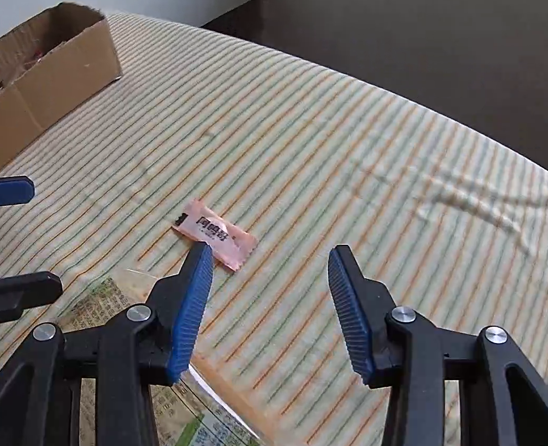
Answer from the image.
A straight line from the surface at x=291, y=388 to the surface at x=498, y=163 would be 20.6 cm long.
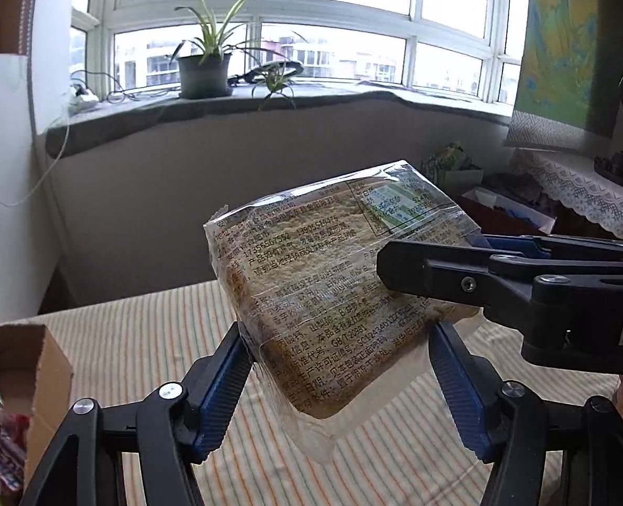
A straight line from the surface at x=72, y=213 to the surface at x=362, y=49 would be 152.8 cm long.
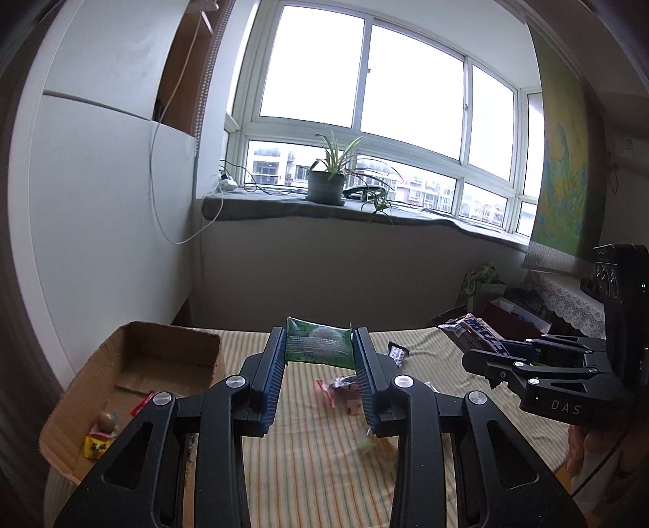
A straight line from the surface at x=283, y=189 to the surface at x=496, y=339 would be 127.7 cm long.
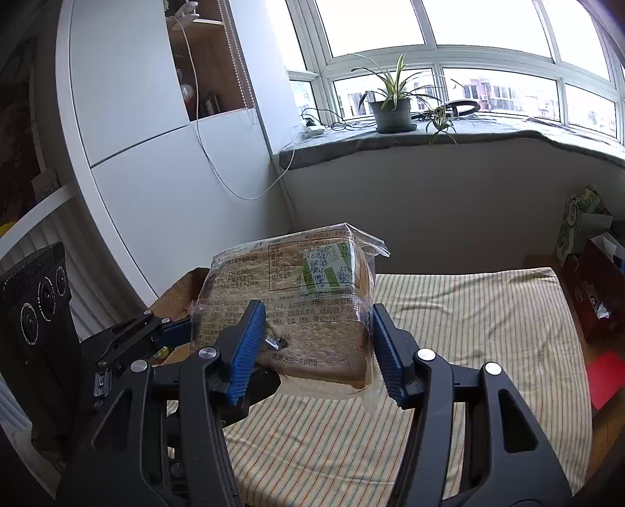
A straight line from the surface at x=507, y=334 to the surface at x=193, y=295 would be 62.1 cm long.
